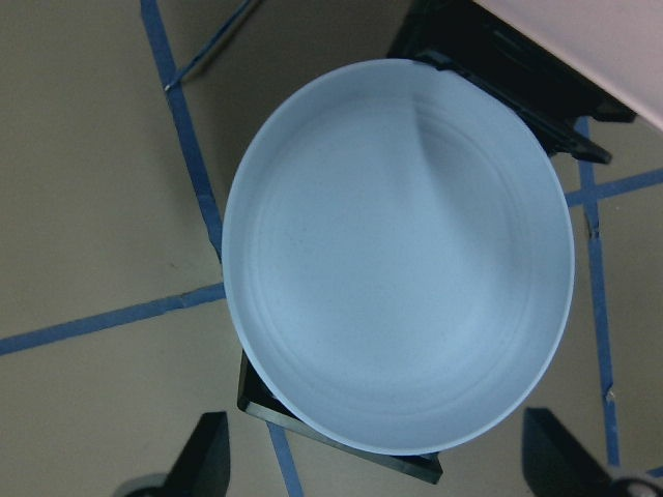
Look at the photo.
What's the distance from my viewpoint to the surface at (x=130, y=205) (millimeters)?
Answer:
Around 281 millimeters
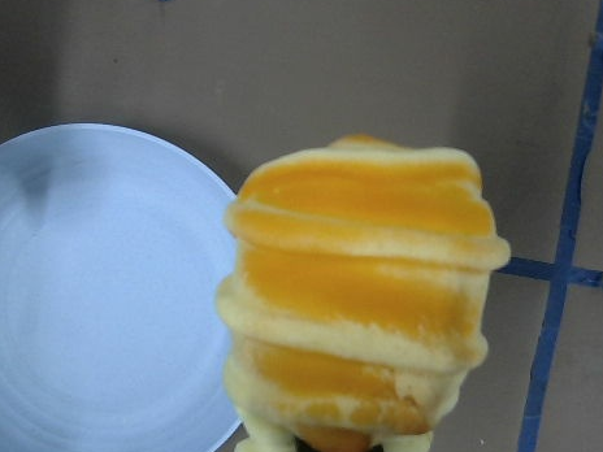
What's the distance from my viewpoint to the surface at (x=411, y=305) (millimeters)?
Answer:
Around 128 millimeters
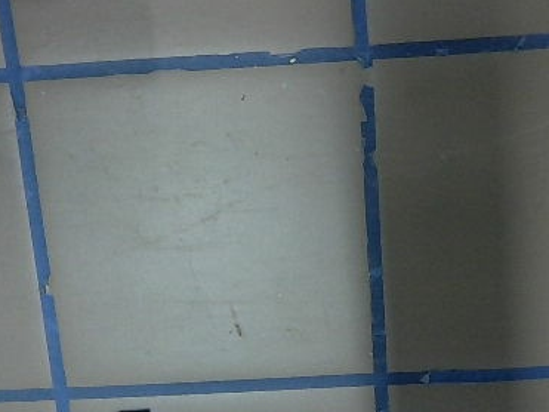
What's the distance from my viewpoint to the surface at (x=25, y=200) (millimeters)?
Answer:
Around 498 millimeters
